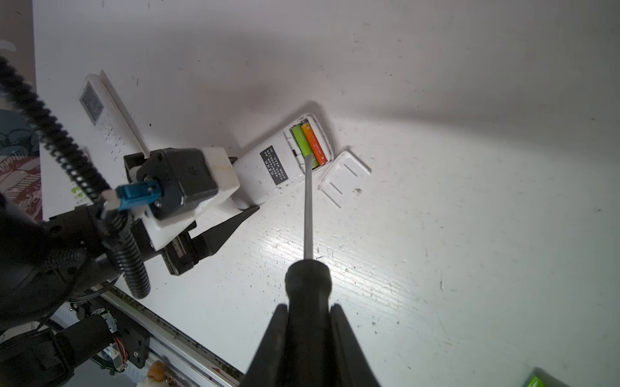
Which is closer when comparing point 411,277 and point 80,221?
point 80,221

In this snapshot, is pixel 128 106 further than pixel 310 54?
Yes

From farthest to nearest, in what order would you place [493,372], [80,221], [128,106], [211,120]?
[128,106] → [211,120] → [493,372] → [80,221]

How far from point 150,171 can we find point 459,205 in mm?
242

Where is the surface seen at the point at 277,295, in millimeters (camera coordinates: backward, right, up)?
(-274, -39, -125)

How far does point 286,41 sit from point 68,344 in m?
0.535

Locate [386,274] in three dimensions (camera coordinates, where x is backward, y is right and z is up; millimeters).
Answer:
(-223, 79, -81)

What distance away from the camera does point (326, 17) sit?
212 millimetres

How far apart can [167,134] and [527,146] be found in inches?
15.72

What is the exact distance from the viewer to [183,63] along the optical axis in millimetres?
281

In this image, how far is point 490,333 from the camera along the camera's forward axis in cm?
19.7

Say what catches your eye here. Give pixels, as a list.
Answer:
- screwdriver (308, 207)

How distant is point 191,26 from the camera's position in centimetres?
26.9

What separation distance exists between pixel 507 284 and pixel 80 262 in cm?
33.6

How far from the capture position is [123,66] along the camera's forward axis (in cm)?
32.2

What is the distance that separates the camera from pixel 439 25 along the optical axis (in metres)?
0.182

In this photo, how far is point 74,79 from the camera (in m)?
0.368

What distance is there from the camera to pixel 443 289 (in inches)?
8.13
